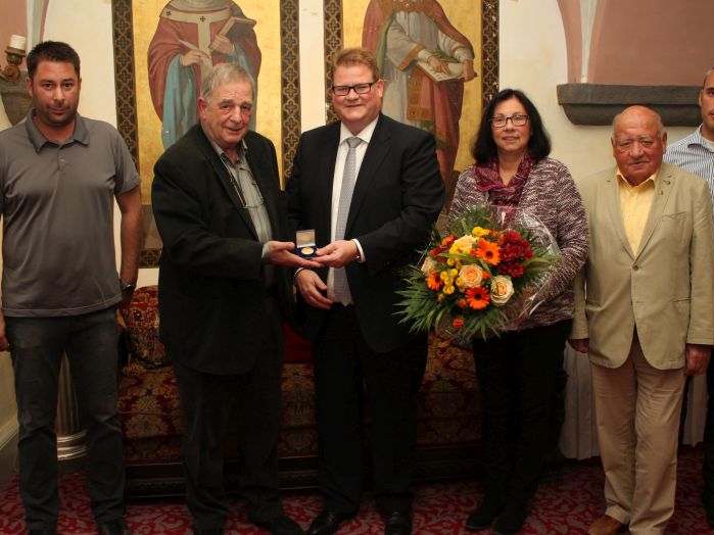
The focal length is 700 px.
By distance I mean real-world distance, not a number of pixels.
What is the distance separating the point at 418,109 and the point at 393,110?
0.51 ft

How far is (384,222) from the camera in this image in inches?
111

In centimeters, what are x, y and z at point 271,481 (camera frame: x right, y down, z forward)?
(-38, 95, 308)

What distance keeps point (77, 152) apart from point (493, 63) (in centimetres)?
265

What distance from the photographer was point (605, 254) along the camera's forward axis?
2796 mm

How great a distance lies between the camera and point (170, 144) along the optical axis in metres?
4.24

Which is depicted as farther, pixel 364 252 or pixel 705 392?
pixel 705 392

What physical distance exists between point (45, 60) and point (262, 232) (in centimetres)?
110

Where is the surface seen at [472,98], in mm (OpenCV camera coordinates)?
(736, -1078, 4415)

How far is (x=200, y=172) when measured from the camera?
266 cm

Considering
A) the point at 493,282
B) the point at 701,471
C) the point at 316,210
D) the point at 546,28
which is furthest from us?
the point at 546,28

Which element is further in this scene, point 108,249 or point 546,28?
point 546,28

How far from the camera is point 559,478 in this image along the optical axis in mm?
3555

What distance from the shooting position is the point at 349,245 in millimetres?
2676

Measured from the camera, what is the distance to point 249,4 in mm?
4191

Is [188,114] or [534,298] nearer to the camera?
[534,298]

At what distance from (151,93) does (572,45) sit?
8.66 ft

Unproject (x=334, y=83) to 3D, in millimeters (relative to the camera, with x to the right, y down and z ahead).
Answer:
(-90, -744, 2810)

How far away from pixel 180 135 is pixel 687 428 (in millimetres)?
3416

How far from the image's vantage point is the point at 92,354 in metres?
3.01

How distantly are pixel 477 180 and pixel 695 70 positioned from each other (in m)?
2.49

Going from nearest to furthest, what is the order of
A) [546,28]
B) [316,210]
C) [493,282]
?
[493,282] → [316,210] → [546,28]

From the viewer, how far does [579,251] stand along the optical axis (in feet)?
9.00
